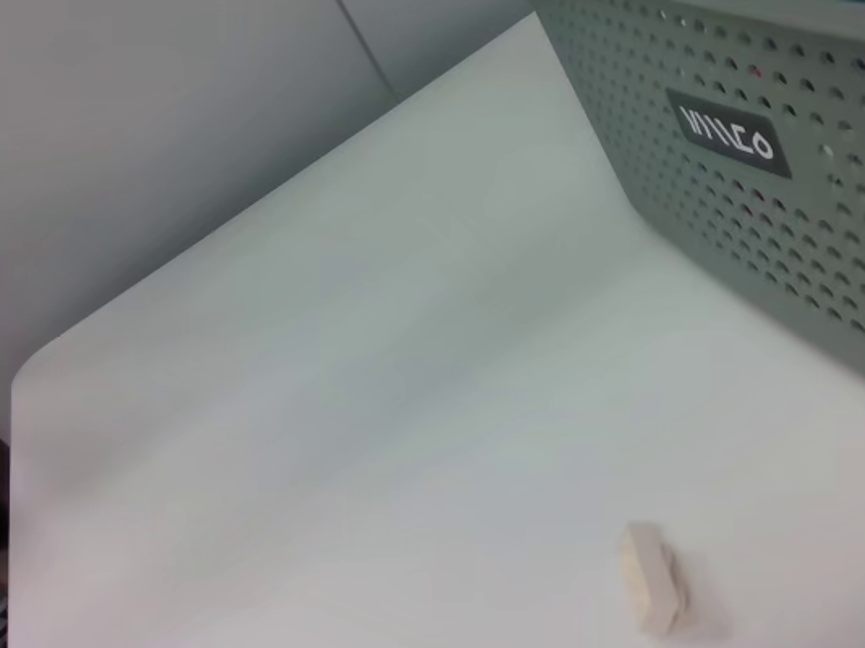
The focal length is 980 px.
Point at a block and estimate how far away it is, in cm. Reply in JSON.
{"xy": [653, 579], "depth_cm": 30.7}
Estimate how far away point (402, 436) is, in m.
0.438
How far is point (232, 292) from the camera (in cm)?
62.8
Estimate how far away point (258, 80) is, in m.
0.710
